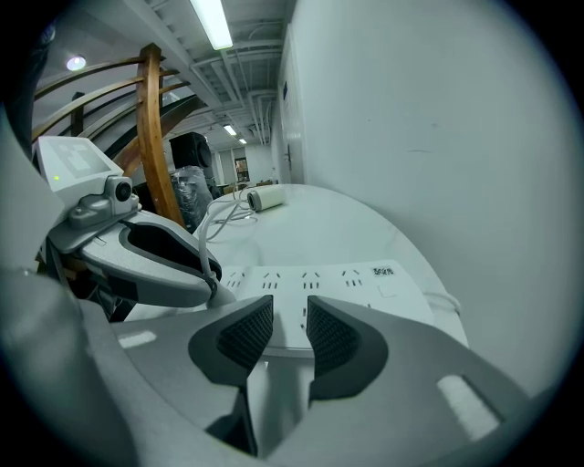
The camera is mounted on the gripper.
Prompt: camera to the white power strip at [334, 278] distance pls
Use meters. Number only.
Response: 0.137

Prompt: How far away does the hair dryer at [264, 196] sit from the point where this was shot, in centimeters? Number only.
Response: 41.3

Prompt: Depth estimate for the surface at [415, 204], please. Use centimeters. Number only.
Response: 22.8

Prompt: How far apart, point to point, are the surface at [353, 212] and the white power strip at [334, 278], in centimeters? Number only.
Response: 27.2

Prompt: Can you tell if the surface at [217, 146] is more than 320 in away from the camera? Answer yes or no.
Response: no

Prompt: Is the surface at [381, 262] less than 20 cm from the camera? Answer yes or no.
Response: yes

